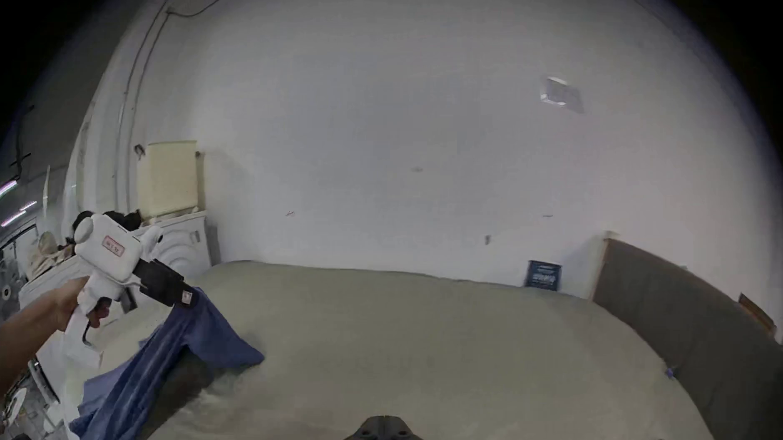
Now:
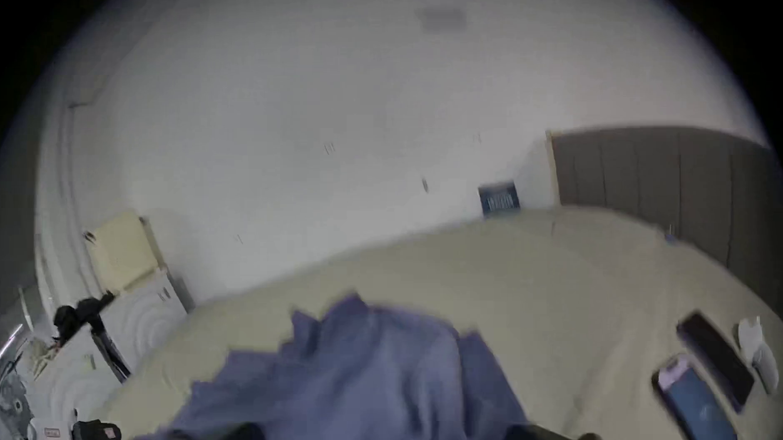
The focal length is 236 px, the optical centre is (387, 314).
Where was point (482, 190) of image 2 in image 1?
[532, 264]
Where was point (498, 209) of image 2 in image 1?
[539, 285]
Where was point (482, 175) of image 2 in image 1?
[537, 251]
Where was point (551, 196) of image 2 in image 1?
[588, 290]
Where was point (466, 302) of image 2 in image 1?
[511, 383]
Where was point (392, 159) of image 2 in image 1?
[468, 206]
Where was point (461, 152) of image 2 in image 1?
[528, 223]
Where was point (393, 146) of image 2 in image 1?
[473, 194]
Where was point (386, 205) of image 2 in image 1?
[446, 244]
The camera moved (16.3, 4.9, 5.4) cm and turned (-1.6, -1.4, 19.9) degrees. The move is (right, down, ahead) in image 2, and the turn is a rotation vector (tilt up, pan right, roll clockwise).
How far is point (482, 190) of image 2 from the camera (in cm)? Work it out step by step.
In image 1: (532, 264)
Lens distortion: too large to triangulate
Depth by eye ≈ 87.6 cm
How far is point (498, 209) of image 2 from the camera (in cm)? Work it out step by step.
In image 1: (539, 285)
Lens distortion: too large to triangulate
Depth by eye ≈ 90.0 cm
